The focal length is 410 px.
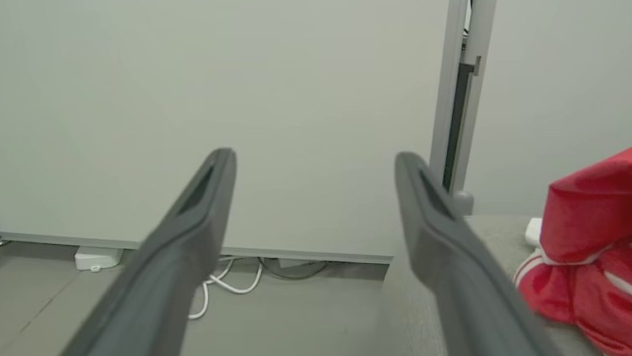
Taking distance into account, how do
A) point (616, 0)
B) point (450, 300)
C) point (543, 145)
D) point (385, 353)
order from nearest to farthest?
point (450, 300) → point (385, 353) → point (616, 0) → point (543, 145)

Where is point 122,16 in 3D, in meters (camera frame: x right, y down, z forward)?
(-0.348, -0.289, 0.701)

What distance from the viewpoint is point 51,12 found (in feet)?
2.320

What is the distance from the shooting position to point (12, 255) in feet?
3.238

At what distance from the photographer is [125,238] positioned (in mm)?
913

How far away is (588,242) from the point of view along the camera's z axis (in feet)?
0.997

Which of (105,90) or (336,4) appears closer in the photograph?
(336,4)

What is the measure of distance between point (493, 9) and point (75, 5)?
0.730 metres

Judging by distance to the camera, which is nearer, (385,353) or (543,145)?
(385,353)

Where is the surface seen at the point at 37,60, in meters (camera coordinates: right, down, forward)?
(-0.532, -0.224, 0.749)

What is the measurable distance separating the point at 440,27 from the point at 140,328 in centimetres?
70.5

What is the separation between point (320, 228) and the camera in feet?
2.823

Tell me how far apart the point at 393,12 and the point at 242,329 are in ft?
2.124

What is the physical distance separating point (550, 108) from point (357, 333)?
0.547m

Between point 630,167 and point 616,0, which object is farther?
point 616,0

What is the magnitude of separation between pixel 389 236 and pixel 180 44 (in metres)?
0.554

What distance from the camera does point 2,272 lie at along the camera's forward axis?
933mm

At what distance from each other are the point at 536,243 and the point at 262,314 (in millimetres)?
580

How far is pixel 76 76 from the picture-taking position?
757 mm

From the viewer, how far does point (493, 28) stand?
65.9cm

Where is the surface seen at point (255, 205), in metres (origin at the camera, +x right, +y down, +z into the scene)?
(-0.127, 0.056, 0.850)

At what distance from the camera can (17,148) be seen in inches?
32.97

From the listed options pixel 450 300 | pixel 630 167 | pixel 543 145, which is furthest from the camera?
pixel 543 145
